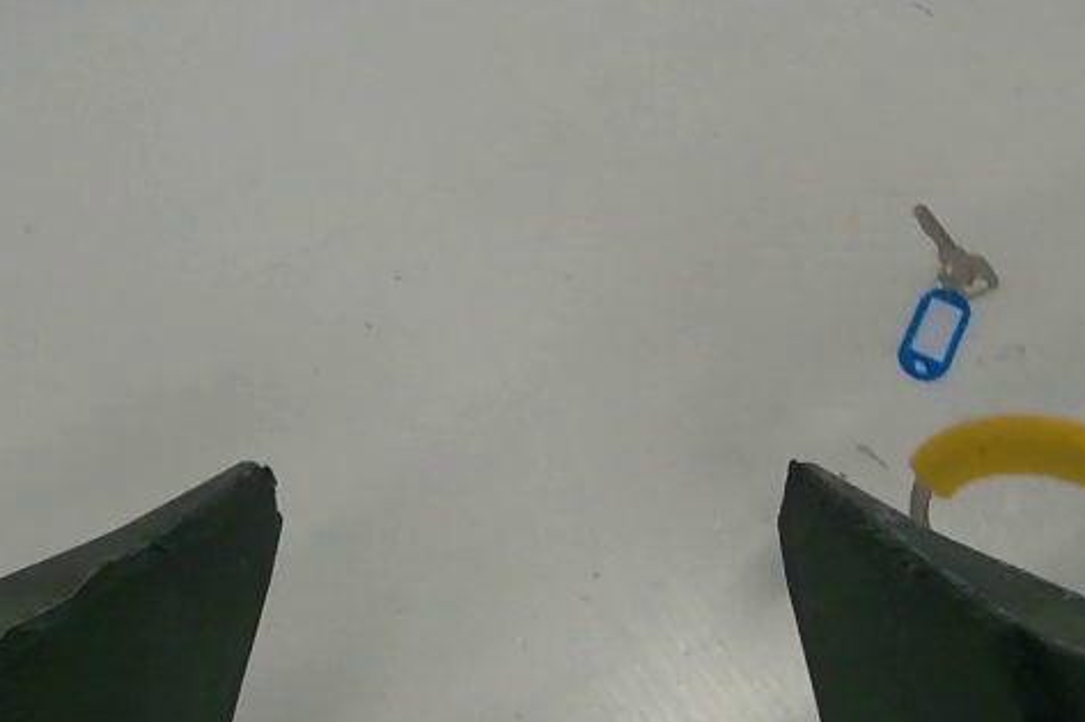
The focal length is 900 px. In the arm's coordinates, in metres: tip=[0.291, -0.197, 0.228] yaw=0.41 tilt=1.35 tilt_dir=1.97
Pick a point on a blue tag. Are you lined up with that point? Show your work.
Blue tag: at (939, 322)
Where the gripper would land, going straight down: (515, 676)
Offset right in the picture ≈ 0.186 m
Offset up in the picture ≈ 0.152 m
Picture right, in the arm's axes = (cos(yaw), sin(yaw)) = (cos(0.41), sin(0.41)) = (0.917, 0.399)
Picture up, in the arm's axes = (-sin(yaw), cos(yaw)) = (-0.399, 0.917)
Move = offset right · picture right + offset up · picture up = 0.186 · (0.917, 0.399) + 0.152 · (-0.399, 0.917) = (0.110, 0.214) m
Goal = tip + move = (0.291, -0.197) + (0.110, 0.214) = (0.401, 0.017) m
Length of the move = √(0.110² + 0.214²) = 0.241 m
Lined up (within 0.02 m)? 0.241 ≥ 0.02, so no
